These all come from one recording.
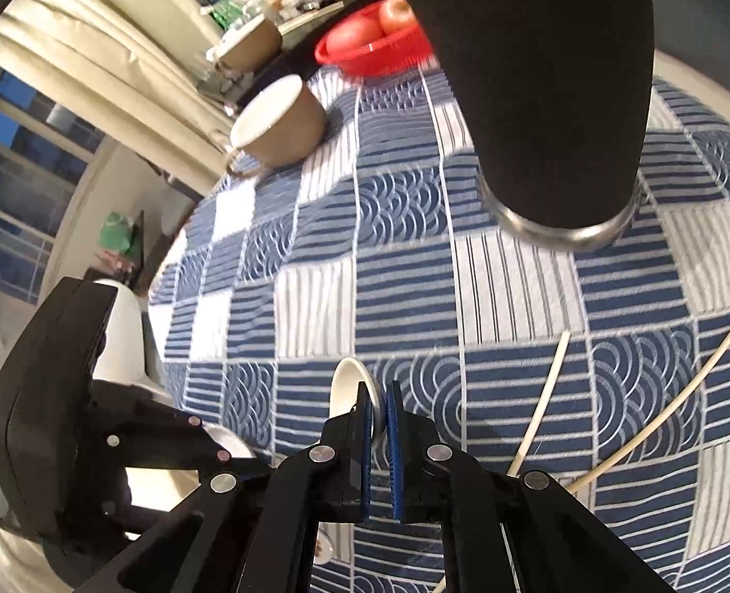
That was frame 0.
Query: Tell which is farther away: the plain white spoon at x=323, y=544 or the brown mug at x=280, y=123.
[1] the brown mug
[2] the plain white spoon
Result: [1]
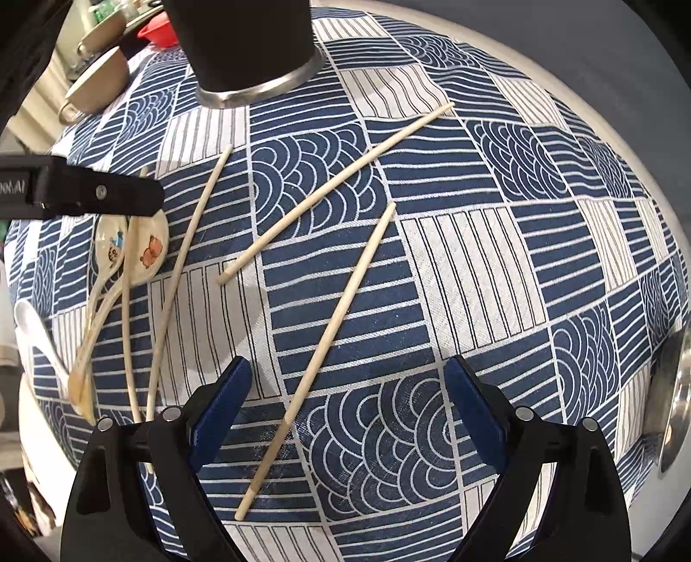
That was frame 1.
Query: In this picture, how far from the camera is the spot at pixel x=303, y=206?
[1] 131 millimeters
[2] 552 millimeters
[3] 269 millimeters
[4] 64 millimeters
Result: [1]
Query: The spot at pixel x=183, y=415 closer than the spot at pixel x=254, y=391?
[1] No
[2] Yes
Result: [2]
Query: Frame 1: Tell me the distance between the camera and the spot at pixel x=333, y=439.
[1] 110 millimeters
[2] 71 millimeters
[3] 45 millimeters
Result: [1]
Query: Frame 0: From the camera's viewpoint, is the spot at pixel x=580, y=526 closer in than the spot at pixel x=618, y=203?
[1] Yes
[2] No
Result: [1]
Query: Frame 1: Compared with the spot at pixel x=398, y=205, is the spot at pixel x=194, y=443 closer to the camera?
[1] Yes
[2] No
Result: [1]
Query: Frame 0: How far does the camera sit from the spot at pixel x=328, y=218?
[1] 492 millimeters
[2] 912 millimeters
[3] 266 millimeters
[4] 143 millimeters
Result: [3]
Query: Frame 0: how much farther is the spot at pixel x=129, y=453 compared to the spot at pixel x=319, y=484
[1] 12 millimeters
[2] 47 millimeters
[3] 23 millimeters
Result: [2]
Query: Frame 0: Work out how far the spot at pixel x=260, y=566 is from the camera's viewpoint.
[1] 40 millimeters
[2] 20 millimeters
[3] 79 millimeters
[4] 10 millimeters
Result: [1]
